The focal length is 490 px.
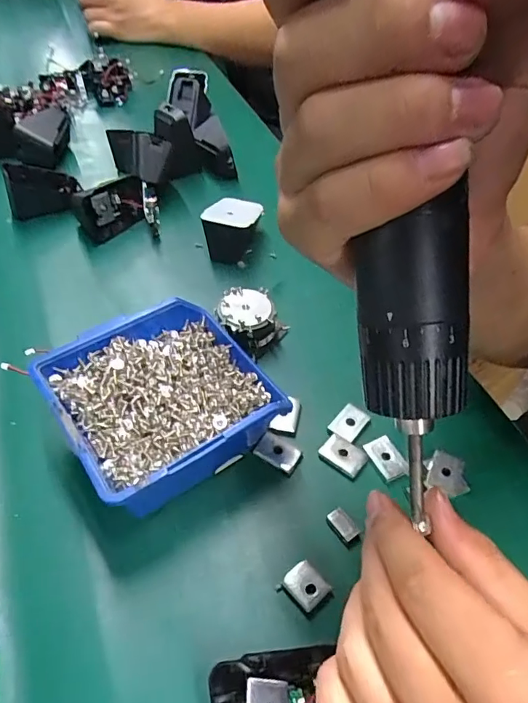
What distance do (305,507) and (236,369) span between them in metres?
0.10

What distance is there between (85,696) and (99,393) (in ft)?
0.51

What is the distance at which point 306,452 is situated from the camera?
32.6cm

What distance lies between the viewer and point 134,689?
0.24 metres

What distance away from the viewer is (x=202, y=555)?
11.25 inches

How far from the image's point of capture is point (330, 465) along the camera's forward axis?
0.32 meters

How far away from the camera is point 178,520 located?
0.30 metres

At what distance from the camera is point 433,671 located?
0.479 ft

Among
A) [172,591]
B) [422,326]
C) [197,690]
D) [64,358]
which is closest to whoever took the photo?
[422,326]

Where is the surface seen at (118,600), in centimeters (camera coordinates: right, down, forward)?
(-7.9, 13.6, 26.3)

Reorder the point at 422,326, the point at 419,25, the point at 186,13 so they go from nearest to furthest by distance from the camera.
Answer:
the point at 419,25, the point at 422,326, the point at 186,13

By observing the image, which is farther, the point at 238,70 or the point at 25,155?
the point at 238,70

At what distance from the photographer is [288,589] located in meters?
0.27

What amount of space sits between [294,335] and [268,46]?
1.935ft

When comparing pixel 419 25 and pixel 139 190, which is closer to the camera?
pixel 419 25

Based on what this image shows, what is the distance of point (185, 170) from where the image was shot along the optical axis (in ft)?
1.75

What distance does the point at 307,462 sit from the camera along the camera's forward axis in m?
0.32

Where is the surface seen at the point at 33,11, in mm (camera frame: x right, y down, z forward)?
(-399, -588, 875)

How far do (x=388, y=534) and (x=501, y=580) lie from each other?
0.04 metres

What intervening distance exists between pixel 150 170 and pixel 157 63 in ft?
1.00

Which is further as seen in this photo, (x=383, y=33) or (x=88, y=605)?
(x=88, y=605)

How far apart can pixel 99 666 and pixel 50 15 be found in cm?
98.0

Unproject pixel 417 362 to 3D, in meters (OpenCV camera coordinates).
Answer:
(0.046, 0.003, 0.148)
